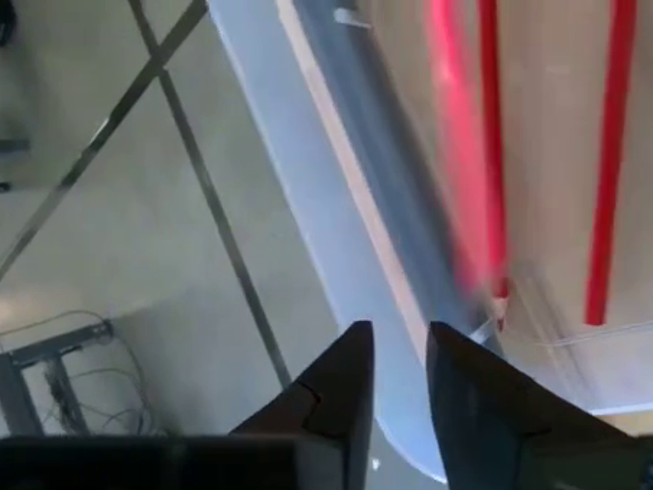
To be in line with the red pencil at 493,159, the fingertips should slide 0.040 meters to the right.
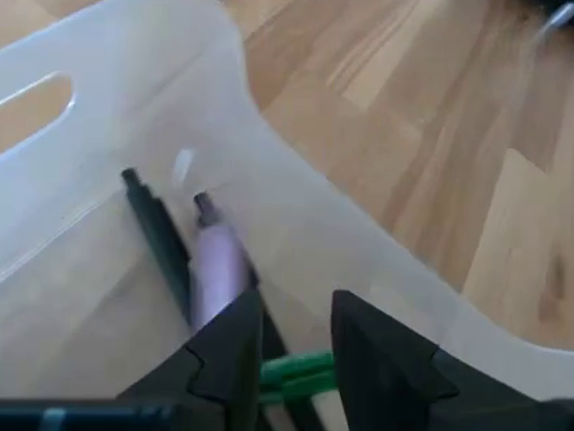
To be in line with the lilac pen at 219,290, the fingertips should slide 0.026 meters to the left.
